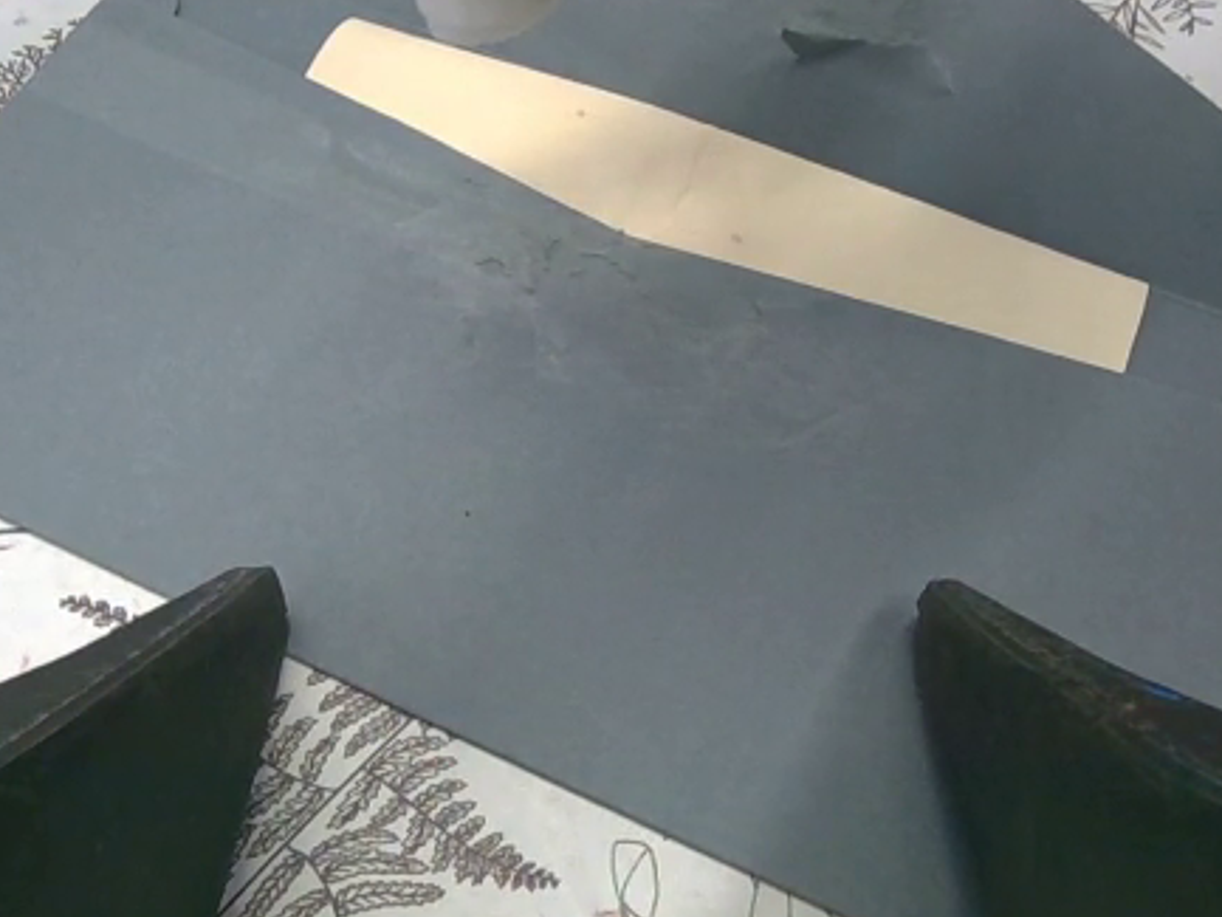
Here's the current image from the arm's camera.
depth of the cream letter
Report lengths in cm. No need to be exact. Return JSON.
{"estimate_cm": 18}
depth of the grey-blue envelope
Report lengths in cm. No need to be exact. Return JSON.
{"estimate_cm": 16}
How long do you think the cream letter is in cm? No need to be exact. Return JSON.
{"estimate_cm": 15}
